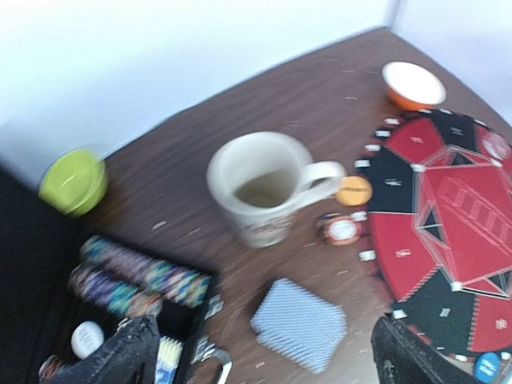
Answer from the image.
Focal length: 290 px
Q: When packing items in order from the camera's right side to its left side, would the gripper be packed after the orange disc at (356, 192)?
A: Yes.
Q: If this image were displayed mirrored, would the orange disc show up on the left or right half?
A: Left.
